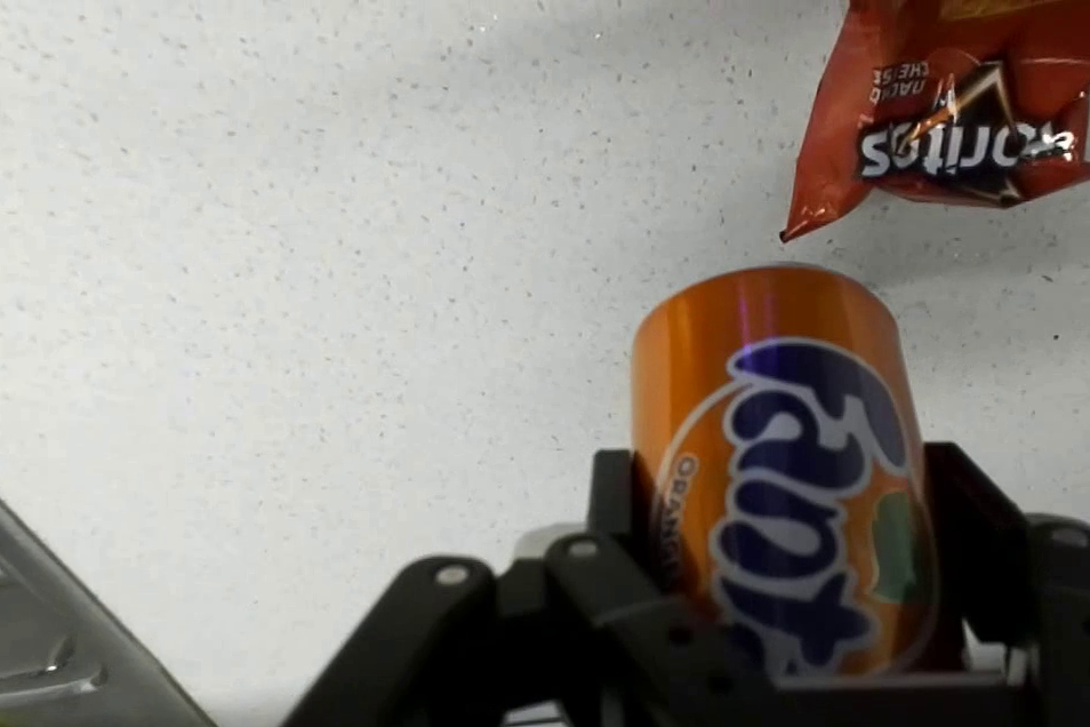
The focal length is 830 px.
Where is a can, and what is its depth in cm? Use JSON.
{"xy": [780, 456], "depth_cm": 13.5}
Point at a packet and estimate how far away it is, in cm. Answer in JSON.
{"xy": [956, 108], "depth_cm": 29.5}
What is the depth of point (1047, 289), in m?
0.404
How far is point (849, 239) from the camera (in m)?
0.390
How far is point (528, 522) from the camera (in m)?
0.510
